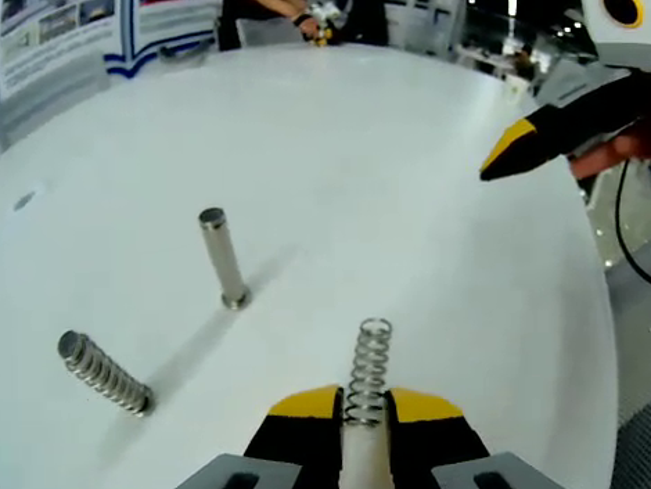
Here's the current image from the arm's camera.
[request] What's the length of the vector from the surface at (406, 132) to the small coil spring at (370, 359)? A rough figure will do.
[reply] 0.29 m
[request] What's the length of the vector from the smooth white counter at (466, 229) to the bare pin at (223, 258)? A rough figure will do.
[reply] 0.17 m
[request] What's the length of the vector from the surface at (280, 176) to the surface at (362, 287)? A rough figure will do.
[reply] 0.13 m
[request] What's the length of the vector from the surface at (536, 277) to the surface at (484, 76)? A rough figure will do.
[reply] 1.22 m
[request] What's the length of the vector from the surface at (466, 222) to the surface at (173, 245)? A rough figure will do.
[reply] 0.21 m
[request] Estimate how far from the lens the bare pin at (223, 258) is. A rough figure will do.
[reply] 0.12 m
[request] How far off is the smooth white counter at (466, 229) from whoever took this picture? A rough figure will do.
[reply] 0.20 m
